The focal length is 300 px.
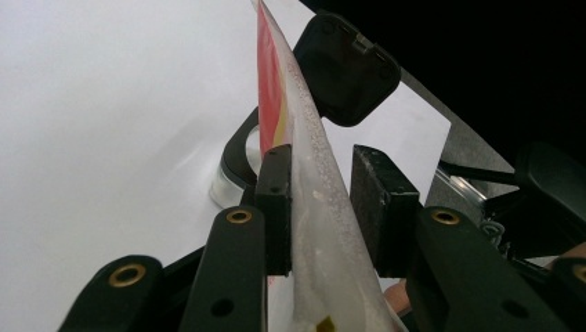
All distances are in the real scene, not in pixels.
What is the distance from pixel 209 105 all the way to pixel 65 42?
0.467 ft

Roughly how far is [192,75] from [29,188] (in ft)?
0.571

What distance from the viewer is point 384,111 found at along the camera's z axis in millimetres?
406

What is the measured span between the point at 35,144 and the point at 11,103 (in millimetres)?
42

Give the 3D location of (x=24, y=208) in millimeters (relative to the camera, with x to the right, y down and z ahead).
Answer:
(-201, 31, 223)

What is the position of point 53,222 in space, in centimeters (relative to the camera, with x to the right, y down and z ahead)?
(-18.2, 4.2, 22.6)

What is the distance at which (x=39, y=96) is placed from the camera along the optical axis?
25.6cm

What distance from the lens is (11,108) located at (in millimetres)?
245

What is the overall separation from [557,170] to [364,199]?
37.7cm

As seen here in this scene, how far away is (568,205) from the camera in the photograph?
1.062 feet

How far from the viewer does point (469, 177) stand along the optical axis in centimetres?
131.2

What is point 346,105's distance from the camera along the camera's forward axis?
23.0cm

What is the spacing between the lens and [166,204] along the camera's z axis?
0.856 feet

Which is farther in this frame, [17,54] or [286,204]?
[17,54]

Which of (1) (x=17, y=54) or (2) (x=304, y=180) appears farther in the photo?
(1) (x=17, y=54)

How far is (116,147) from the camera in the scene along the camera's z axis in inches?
10.38

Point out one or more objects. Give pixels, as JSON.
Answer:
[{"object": "clear plastic bag", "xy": [314, 201]}]

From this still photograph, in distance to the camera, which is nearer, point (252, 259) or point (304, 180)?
point (252, 259)
